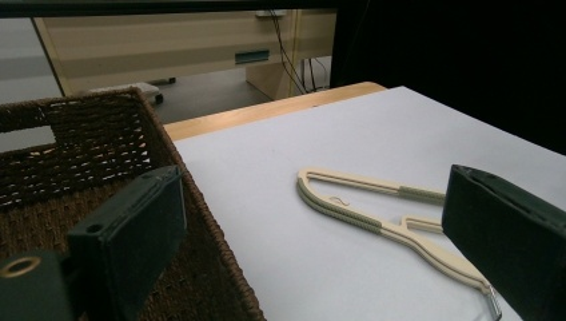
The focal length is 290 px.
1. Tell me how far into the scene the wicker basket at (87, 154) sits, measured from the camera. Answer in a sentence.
The camera is separated from the wicker basket at (87, 154) by 337 mm.
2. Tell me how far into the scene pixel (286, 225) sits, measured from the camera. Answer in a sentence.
The camera is separated from pixel (286, 225) by 337 mm.
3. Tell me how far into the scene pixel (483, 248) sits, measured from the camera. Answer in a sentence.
The camera is separated from pixel (483, 248) by 78 mm.
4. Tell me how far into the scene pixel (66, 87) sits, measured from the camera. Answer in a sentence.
The camera is separated from pixel (66, 87) by 1226 mm.
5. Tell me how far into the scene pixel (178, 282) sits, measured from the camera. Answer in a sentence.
The camera is separated from pixel (178, 282) by 263 mm.
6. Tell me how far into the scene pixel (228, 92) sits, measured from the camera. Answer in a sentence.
The camera is separated from pixel (228, 92) by 2061 mm.
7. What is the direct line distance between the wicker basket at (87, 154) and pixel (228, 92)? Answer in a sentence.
The real-world distance between the wicker basket at (87, 154) and pixel (228, 92) is approximately 1794 mm.
